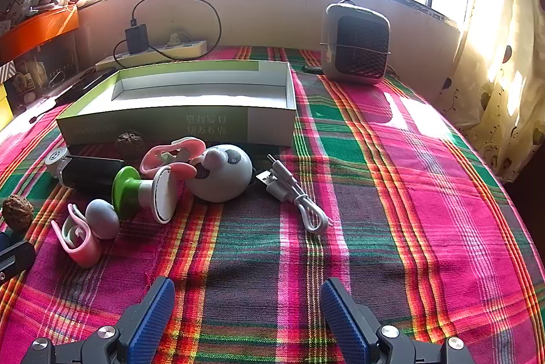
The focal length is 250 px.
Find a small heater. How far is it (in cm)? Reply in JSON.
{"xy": [356, 43], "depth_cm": 27.9}
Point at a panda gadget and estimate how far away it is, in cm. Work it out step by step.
Pixel: (222, 173)
Edges: (207, 201), (236, 146)
Size in the image = sqrt((236 - 207)**2 + (201 - 146)**2) = 62 px
Physical size ~ 4.2 cm
Distance = focal length * physical size / size in the image = 250 * 4.2 / 62 = 16.9 cm
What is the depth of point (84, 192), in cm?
16.6
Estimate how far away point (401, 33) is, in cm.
40.4
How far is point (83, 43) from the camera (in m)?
0.463
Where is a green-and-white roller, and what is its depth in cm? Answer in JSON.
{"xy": [144, 193], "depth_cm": 13.4}
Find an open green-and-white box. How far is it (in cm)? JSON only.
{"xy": [183, 124], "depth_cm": 19.5}
